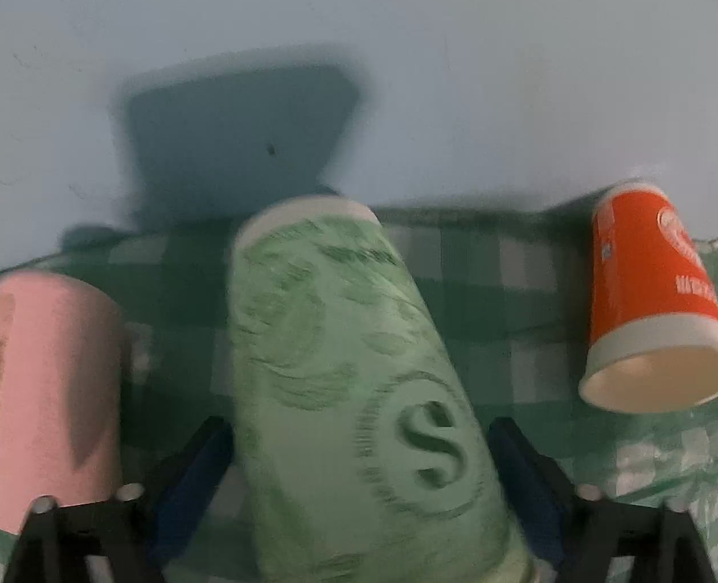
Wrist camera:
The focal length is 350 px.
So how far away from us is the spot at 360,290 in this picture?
8.8 centimeters.
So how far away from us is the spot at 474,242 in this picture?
16.9 centimeters.
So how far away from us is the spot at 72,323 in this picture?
9.3 centimeters.
